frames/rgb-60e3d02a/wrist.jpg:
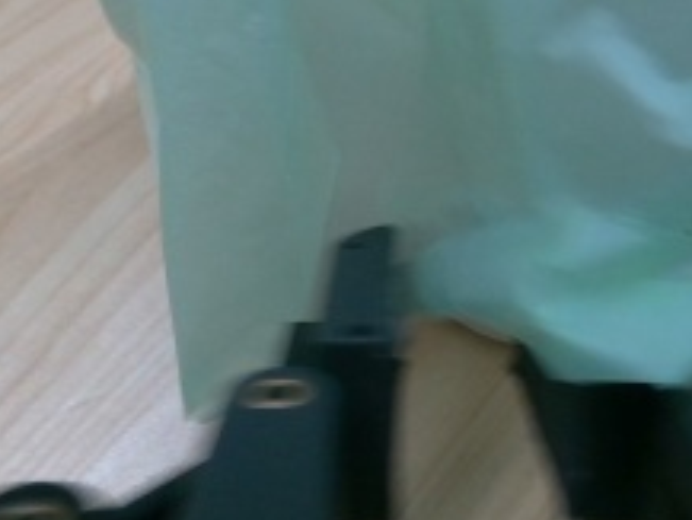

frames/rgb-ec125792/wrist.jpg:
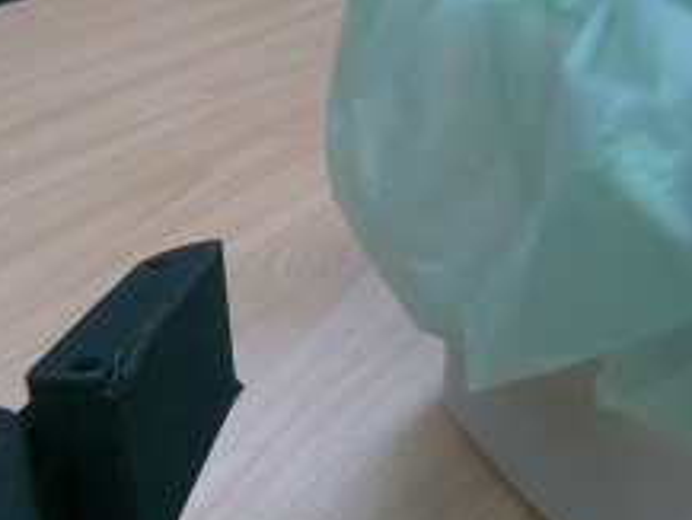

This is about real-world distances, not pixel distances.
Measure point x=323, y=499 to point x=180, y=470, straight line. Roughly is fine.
The direct distance between point x=323, y=499 and point x=180, y=470 works out to 6 inches.
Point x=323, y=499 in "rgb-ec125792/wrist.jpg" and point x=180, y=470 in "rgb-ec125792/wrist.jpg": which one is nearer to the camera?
Between point x=323, y=499 in "rgb-ec125792/wrist.jpg" and point x=180, y=470 in "rgb-ec125792/wrist.jpg", the one more in the foreground is point x=180, y=470 in "rgb-ec125792/wrist.jpg".
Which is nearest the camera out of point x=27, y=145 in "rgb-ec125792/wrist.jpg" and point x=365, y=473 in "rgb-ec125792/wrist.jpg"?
Of point x=27, y=145 in "rgb-ec125792/wrist.jpg" and point x=365, y=473 in "rgb-ec125792/wrist.jpg", the shallower in depth is point x=365, y=473 in "rgb-ec125792/wrist.jpg".
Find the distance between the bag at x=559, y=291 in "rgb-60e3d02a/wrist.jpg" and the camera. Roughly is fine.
The bag at x=559, y=291 in "rgb-60e3d02a/wrist.jpg" appears at a camera distance of 3 inches.
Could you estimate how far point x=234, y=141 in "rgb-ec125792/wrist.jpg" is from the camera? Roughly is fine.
The photo places point x=234, y=141 in "rgb-ec125792/wrist.jpg" at a depth of 14 inches.
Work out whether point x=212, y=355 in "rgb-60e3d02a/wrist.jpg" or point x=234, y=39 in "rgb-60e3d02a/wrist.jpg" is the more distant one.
Measured from the camera, the farther of point x=212, y=355 in "rgb-60e3d02a/wrist.jpg" and point x=234, y=39 in "rgb-60e3d02a/wrist.jpg" is point x=212, y=355 in "rgb-60e3d02a/wrist.jpg".
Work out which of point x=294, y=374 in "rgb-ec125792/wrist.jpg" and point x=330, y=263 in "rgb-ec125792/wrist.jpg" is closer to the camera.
Between point x=294, y=374 in "rgb-ec125792/wrist.jpg" and point x=330, y=263 in "rgb-ec125792/wrist.jpg", the one more in the foreground is point x=294, y=374 in "rgb-ec125792/wrist.jpg".
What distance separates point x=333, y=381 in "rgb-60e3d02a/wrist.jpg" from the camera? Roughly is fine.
The distance between the lens and point x=333, y=381 in "rgb-60e3d02a/wrist.jpg" is 3 inches.
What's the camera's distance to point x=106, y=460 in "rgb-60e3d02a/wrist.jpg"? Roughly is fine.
Relative to the camera, point x=106, y=460 in "rgb-60e3d02a/wrist.jpg" sits at a depth of 6 inches.
